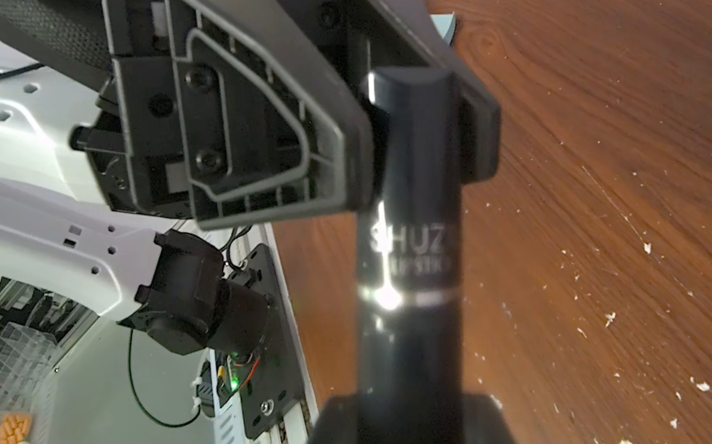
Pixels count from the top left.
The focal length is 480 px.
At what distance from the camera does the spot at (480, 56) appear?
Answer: 19.7 inches
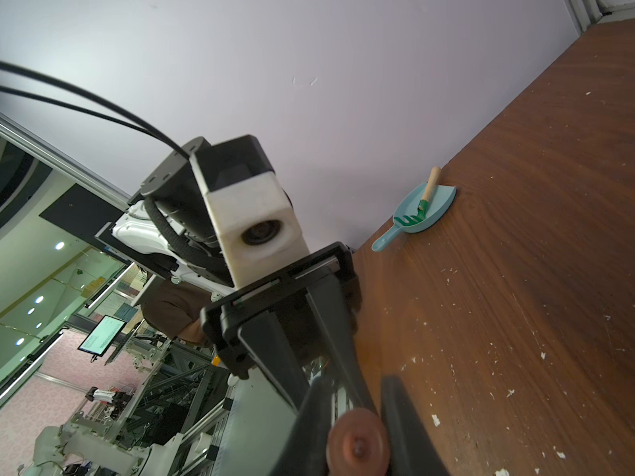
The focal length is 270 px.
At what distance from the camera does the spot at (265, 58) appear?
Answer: 22.7 inches
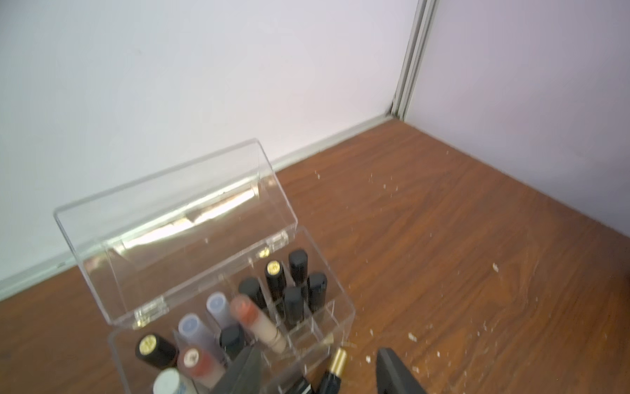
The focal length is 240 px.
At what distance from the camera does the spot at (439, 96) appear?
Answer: 21.7 inches
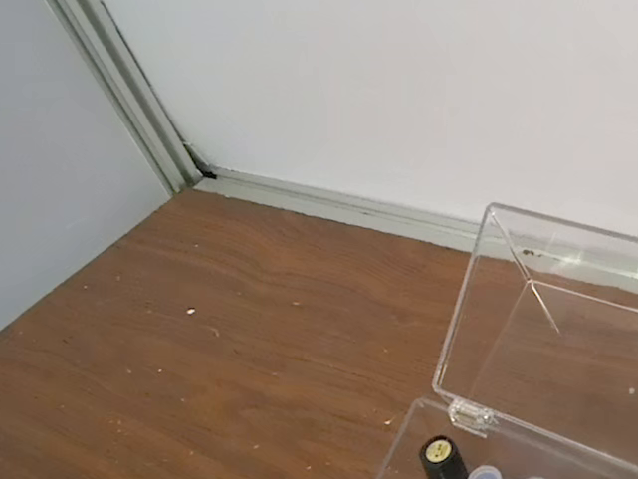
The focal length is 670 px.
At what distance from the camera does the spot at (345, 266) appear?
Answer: 25.7 inches
